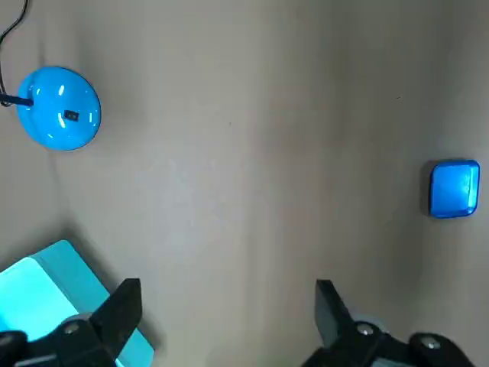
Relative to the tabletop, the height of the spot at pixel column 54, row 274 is 8 centimetres.
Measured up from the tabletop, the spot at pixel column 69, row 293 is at 8 centimetres.
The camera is 54 centimetres above the tabletop.
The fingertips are 40 centimetres off the tabletop.
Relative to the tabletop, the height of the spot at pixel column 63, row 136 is 2 centimetres.
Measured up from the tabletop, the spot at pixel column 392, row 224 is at 0 centimetres.
